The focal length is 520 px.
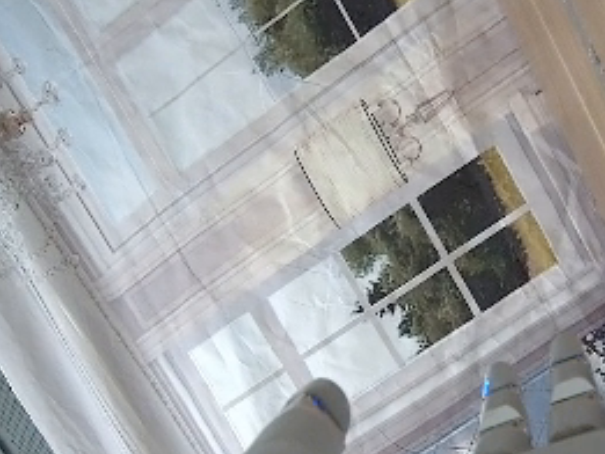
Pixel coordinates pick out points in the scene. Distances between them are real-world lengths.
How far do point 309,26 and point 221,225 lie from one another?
260mm

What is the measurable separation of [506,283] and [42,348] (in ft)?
2.17

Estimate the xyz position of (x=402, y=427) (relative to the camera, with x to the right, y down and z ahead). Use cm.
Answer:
(13.1, 24.9, 67.1)

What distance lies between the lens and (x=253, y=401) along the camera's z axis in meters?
0.74

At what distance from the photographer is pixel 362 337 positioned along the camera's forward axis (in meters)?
0.69

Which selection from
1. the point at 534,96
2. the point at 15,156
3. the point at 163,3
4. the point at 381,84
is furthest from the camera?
the point at 15,156

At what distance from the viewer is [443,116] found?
2.158 ft

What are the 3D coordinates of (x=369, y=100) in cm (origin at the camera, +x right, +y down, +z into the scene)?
(9.0, -14.6, 68.8)

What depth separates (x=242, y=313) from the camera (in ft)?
2.44

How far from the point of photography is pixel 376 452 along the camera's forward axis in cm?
68.1

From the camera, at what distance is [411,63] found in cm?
67.0

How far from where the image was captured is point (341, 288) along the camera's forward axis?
0.70m

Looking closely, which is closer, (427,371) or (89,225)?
(427,371)

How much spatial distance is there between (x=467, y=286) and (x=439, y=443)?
204 mm

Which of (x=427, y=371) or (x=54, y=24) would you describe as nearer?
(x=427, y=371)

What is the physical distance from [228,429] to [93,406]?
20.0 centimetres

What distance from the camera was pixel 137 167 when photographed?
2.615 ft

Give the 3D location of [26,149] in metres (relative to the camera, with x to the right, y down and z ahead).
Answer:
(-0.347, -0.085, 0.855)

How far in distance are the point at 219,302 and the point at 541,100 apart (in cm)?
49.0

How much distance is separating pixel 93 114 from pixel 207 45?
0.18m

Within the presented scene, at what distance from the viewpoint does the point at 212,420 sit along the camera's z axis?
764mm

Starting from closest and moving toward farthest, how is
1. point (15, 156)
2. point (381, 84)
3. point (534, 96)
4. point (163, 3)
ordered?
1. point (534, 96)
2. point (381, 84)
3. point (163, 3)
4. point (15, 156)

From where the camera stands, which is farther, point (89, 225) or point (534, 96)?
point (89, 225)
